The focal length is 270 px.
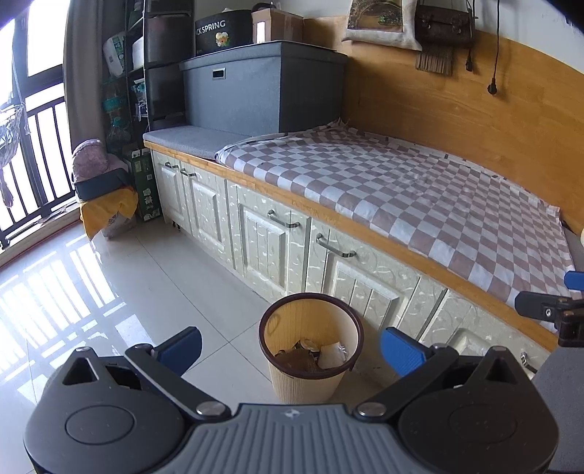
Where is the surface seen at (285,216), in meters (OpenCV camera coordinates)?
(-0.015, -0.130, 0.696)

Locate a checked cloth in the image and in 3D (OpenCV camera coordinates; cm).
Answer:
(420, 193), at (29.8, -16.8, 56.6)

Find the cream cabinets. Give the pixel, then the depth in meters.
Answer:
(270, 237), 0.793 meters

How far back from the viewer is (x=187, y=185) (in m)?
1.040

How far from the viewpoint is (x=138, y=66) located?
40.33 inches

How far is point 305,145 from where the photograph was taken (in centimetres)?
81.0

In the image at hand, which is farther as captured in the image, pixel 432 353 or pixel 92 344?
pixel 92 344

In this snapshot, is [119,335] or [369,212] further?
[119,335]

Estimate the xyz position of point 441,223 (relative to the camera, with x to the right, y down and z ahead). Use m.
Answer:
(0.285, -0.081, 0.459)

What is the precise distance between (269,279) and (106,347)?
26.63 inches

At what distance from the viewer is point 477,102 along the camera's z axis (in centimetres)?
62.3

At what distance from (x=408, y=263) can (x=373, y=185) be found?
0.209 metres

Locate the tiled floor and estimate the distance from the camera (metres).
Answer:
(120, 292), 1.039 metres

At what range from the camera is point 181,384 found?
70 mm

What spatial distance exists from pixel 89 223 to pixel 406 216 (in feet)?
4.790

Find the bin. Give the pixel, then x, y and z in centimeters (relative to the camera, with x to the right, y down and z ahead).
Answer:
(310,361), at (5.1, 25.6, 70.2)

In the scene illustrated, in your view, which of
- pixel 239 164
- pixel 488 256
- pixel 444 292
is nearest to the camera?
pixel 488 256

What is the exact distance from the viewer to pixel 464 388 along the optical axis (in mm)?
60

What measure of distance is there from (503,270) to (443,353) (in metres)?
0.413

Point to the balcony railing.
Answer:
(33,171)

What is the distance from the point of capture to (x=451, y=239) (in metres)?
0.417

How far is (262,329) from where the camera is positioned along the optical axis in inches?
24.53
